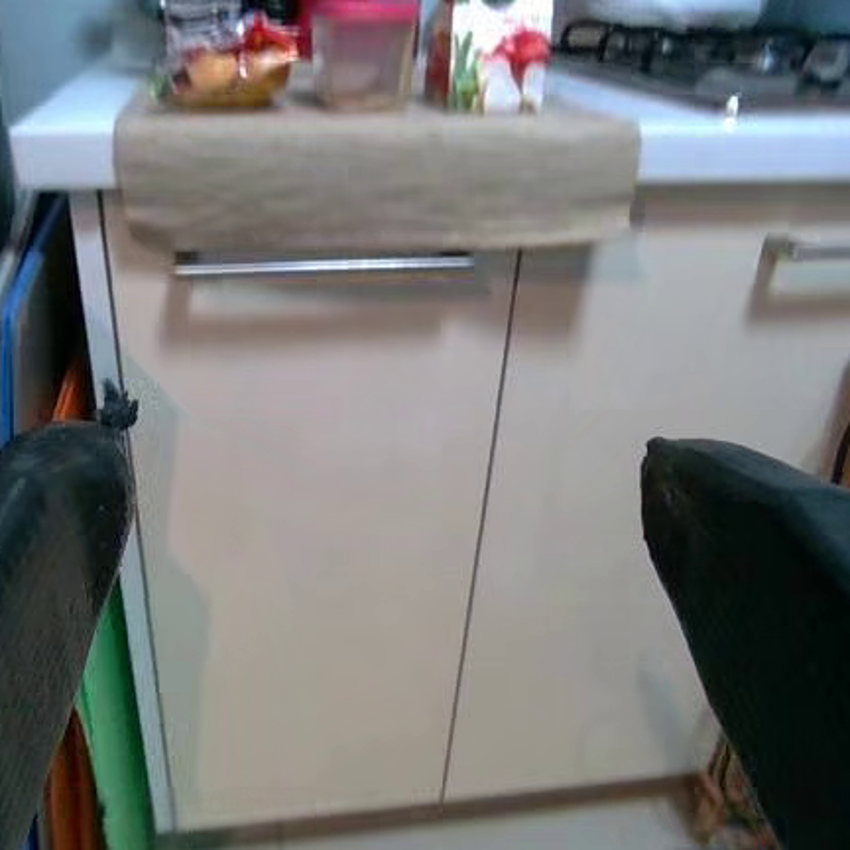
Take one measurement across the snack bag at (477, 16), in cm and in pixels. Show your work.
Actual size ≈ 7.9 cm
Edges: (437, 12), (550, 25)
Apparent size = √((550 − 437)² + (25 − 12)²) = 114 px
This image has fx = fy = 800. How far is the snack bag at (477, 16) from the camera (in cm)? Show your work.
Depth = focal length × actual size ÷ apparent size = 800 × 7.9 ÷ 114 = 55.4 cm
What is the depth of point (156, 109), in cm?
52.8
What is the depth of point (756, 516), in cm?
7.7
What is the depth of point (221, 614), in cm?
70.8
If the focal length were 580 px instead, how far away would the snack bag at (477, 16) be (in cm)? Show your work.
Depth = focal length × actual size ÷ apparent size = 580 × 7.9 ÷ 114 = 40.2 cm
